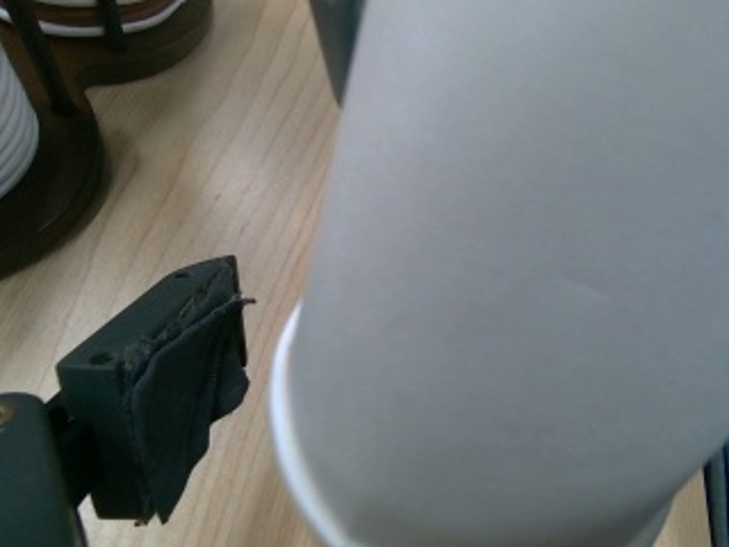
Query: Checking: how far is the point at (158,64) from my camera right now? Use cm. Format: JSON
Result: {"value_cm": 21.9}
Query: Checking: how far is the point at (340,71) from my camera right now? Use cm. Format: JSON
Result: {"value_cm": 5.8}
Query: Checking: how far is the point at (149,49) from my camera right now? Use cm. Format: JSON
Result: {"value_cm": 21.3}
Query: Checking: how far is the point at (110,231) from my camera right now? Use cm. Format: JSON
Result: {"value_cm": 18.6}
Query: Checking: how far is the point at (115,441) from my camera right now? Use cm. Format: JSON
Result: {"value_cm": 6.6}
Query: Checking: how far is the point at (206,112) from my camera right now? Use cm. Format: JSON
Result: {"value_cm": 21.8}
